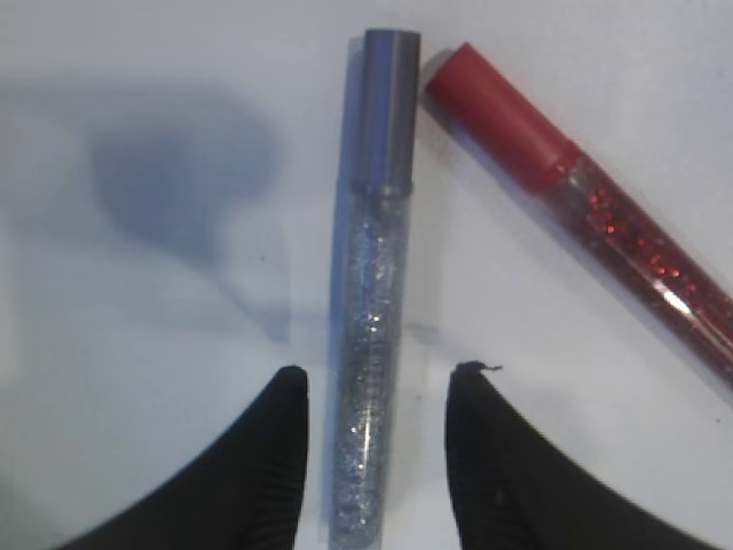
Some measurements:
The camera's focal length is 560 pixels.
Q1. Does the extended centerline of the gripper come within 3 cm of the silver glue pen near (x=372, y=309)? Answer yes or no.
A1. yes

